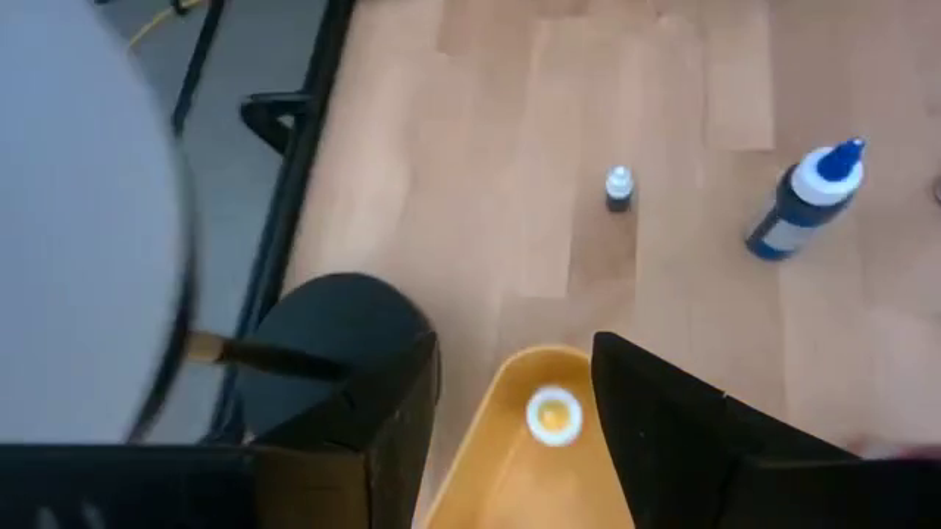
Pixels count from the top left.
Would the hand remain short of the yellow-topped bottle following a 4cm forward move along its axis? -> Yes
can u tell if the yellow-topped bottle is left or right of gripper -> Right
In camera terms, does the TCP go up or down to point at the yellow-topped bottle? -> Down
